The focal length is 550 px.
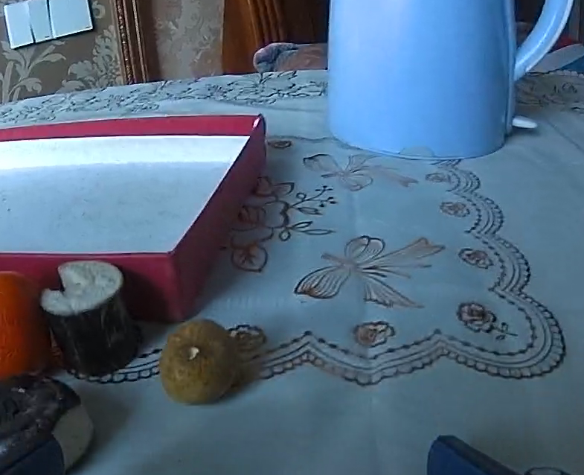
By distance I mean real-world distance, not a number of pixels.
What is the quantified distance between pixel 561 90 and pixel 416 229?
0.454 meters

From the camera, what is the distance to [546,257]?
0.886 ft

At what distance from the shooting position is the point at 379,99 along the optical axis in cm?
40.0

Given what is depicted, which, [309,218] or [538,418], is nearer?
[538,418]

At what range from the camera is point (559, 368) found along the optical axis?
19.7 cm

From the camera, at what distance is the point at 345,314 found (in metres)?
0.232

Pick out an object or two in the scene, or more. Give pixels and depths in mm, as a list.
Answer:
- brownish round fruit (199, 362): 181 mm
- embroidered cream cloth (523, 295): 241 mm

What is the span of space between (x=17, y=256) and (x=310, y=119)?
12.57 inches

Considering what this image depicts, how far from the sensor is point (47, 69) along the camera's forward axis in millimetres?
998

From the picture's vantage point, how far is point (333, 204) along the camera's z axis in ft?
1.071

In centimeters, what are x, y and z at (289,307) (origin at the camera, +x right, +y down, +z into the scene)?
(-0.1, 3.0, 24.0)

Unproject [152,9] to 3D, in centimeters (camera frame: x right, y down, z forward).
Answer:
(-30.3, -52.6, 116.2)

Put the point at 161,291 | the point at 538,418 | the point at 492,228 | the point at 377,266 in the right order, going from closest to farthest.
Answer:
the point at 538,418, the point at 161,291, the point at 377,266, the point at 492,228

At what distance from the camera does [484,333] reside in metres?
0.217

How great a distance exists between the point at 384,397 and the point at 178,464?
0.245ft

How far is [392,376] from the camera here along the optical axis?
0.646ft

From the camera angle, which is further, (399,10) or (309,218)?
(399,10)

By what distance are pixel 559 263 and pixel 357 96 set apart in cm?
20.8
